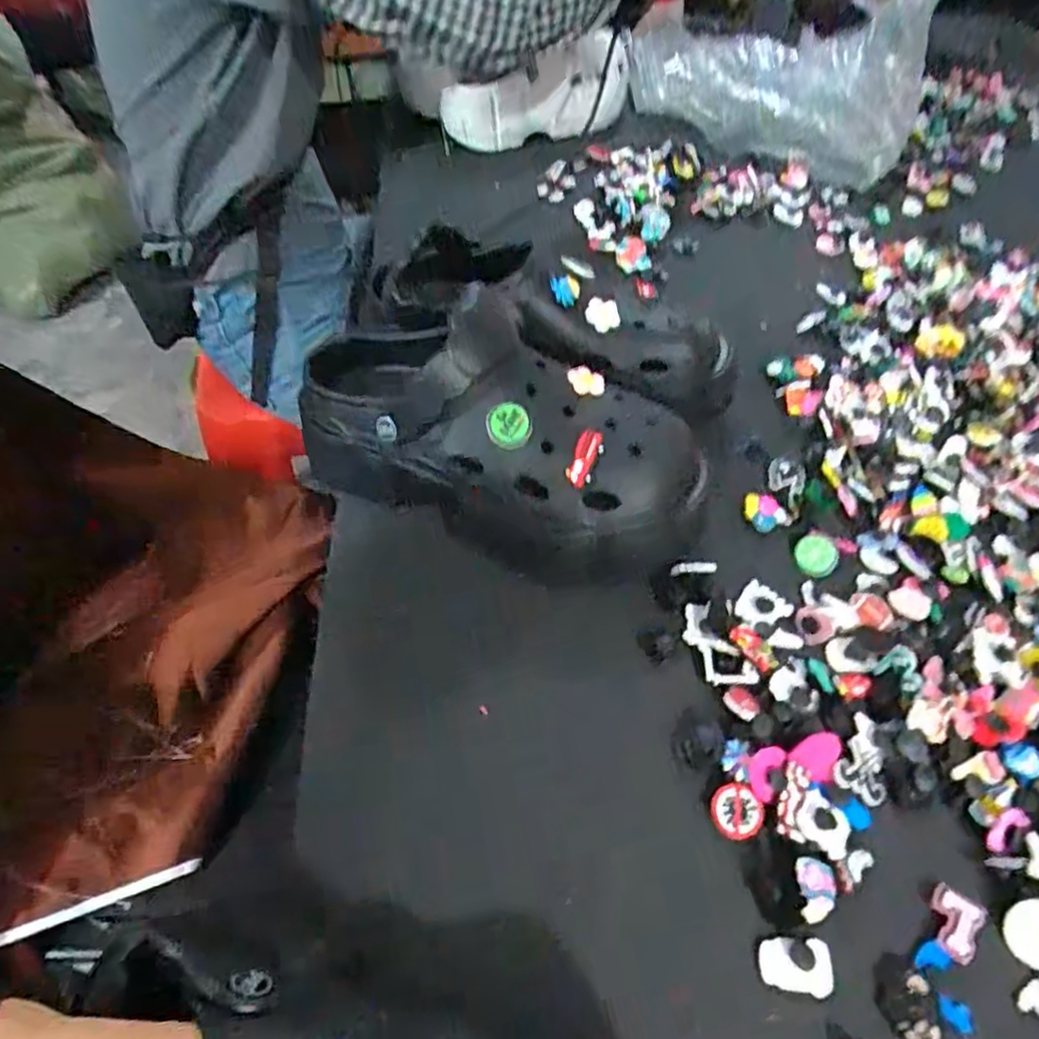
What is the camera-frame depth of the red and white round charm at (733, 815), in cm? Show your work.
Edge pixels: (736, 781), (736, 842)
Physical span across the view ≈ 3.0 cm
Span in the image = 842 - 781 = 61 px
Focal length ≈ 700 px
Depth = focal length · physical span / span in the image = 700 · 3.0 / 61 = 34.4 cm
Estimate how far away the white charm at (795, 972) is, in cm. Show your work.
Edge pixels: (757, 967), (833, 967)
Physical span across the view ≈ 3.3 cm
Span in the image = 833 - 757 = 76 px
Depth = focal length · physical span / span in the image = 700 · 3.3 / 76 = 30.4 cm
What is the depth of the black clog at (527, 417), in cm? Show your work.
Edge pixels: (311, 358), (704, 518)
Physical span across the view ≈ 26.4 cm
Span in the image = √((704 - 311)² + (518 - 358)²) = 424 px
Depth = focal length · physical span / span in the image = 700 · 26.4 / 424 = 43.6 cm
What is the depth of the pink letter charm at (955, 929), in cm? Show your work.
Edge pixels: (958, 892), (959, 965)
Physical span across the view ≈ 3.3 cm
Span in the image = √((959 - 958)² + (965 - 892)²) = 73 px
Depth = focal length · physical span / span in the image = 700 · 3.3 / 73 = 31.6 cm
